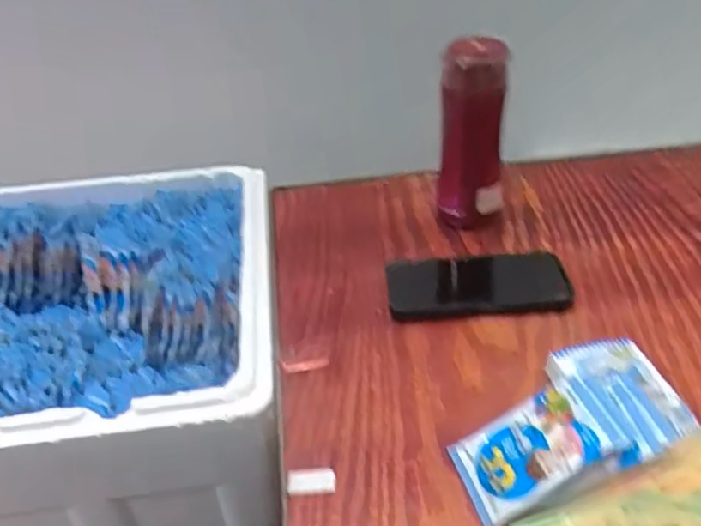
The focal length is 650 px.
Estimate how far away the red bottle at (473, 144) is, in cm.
66.8
